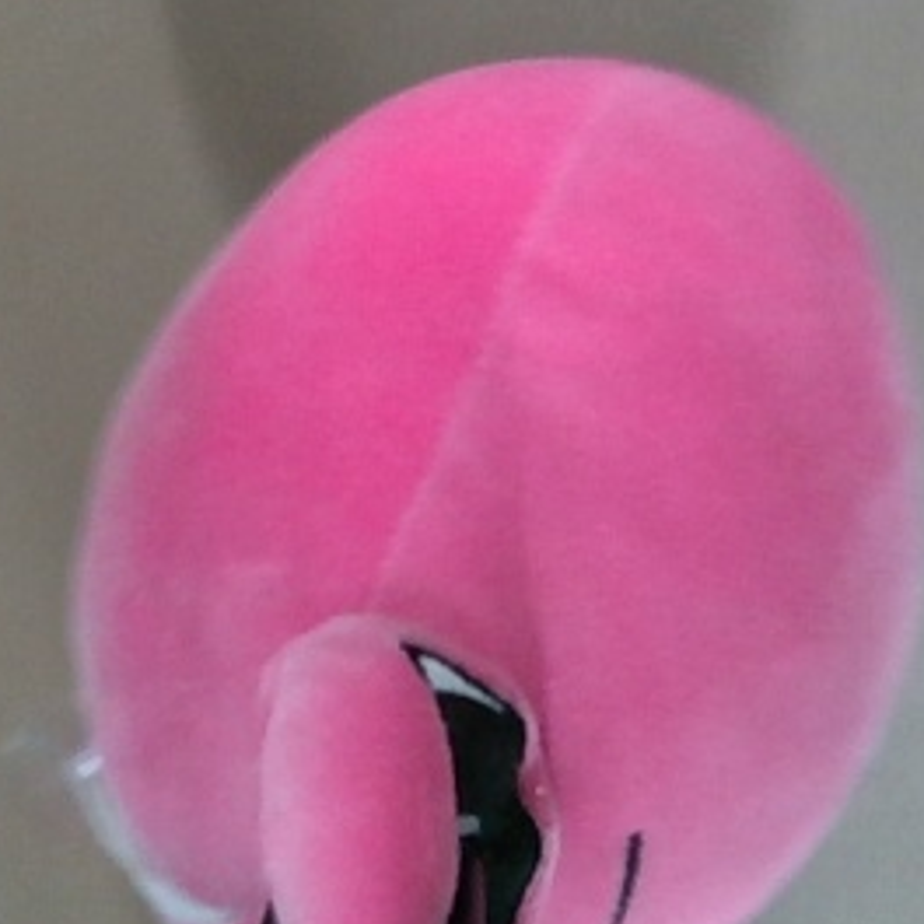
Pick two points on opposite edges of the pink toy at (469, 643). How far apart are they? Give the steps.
True size: about 11.7 cm
Endpoints: (166, 326), (737, 923)
Size in the image = sqrt((737 - 166)^2 + (923 - 326)^2) = 826 px
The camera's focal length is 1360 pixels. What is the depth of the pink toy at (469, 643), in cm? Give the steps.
Depth = focal length * true size / size in the image = 1360 * 11.7 / 826 = 19.3 cm
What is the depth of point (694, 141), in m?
0.206
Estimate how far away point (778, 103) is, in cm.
33.8
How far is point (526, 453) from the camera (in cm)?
17.8
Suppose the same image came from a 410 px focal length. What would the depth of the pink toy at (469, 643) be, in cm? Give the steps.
Depth = focal length * true size / size in the image = 410 * 11.7 / 826 = 5.8 cm
